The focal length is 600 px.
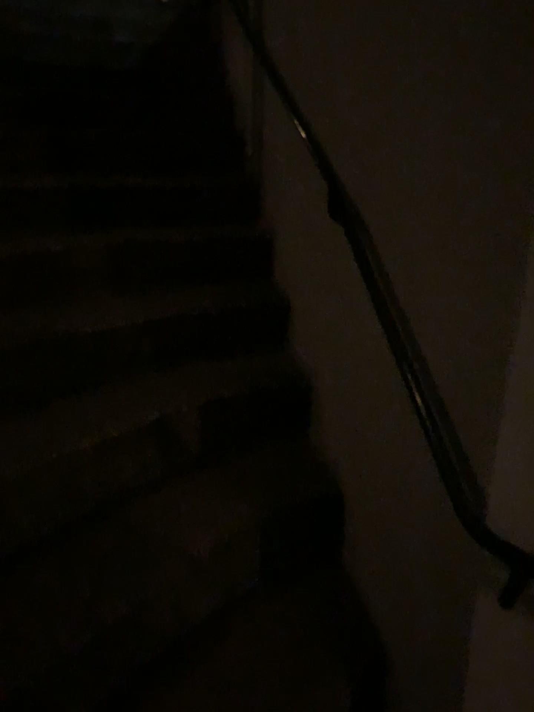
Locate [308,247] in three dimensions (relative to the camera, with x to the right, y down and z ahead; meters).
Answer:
(0.13, -0.30, 1.81)

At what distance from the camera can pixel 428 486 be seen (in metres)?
1.08

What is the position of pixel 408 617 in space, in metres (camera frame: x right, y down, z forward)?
(0.28, 0.53, 1.18)

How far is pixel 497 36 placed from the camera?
31.9 inches

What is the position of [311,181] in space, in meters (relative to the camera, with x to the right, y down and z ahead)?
(0.14, -0.50, 1.80)

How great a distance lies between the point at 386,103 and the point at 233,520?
38.8 inches

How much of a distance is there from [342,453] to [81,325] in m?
0.83

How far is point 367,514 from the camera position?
1.41m

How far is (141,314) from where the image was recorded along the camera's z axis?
1879 mm

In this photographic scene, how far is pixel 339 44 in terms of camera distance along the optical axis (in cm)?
144

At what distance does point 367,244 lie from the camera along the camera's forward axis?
130 centimetres

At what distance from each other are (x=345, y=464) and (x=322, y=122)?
2.95 ft

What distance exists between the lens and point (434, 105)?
0.99m

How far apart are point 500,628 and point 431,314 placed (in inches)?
19.9

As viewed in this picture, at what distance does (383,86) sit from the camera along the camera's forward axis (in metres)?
1.18

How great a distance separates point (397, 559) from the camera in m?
1.23

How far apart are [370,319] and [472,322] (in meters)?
0.49
